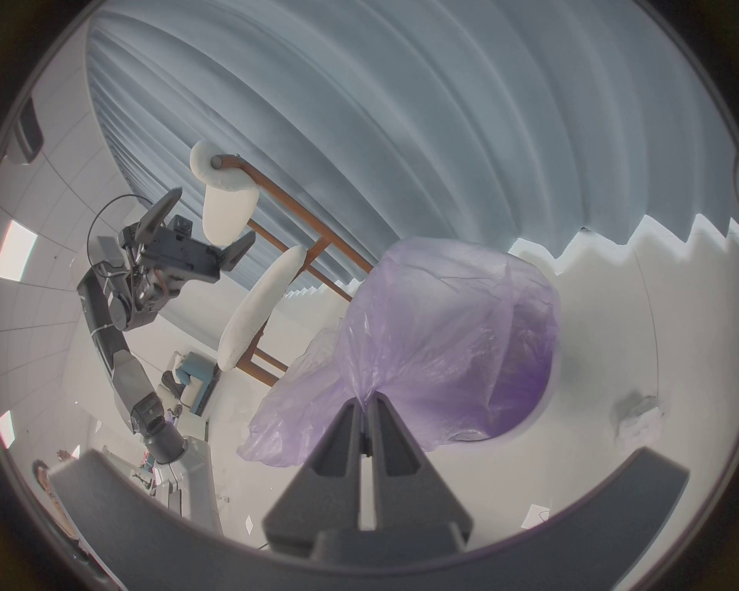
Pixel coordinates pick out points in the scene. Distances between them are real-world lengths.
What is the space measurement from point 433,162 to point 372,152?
0.581 feet

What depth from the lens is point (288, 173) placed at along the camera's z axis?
0.532m

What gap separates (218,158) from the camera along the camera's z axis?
0.274 metres

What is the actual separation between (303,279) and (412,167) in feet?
4.109

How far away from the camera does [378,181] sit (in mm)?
475

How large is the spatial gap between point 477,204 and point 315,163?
460mm

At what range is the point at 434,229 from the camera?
1.913 ft

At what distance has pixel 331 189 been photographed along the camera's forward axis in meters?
0.561

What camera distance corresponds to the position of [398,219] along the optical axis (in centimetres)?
53.8

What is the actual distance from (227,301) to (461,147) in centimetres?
337.6

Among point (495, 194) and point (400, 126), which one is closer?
point (400, 126)

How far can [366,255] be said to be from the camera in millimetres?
742

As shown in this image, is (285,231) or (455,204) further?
(285,231)

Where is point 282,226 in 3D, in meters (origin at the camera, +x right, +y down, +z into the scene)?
(-0.398, -0.334, 0.850)

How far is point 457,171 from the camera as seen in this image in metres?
0.361

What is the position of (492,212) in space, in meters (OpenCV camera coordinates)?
(0.316, -0.217, 0.428)

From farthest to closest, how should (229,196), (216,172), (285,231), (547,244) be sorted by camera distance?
(285,231)
(229,196)
(547,244)
(216,172)

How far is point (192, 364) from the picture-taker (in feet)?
7.977

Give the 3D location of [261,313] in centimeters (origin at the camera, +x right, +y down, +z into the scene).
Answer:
(-21.5, 3.1, 37.2)

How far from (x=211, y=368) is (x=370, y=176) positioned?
376.5cm

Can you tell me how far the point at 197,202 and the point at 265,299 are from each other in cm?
135.4

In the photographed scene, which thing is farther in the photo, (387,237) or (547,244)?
(387,237)

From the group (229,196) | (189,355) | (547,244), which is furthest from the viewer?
(189,355)
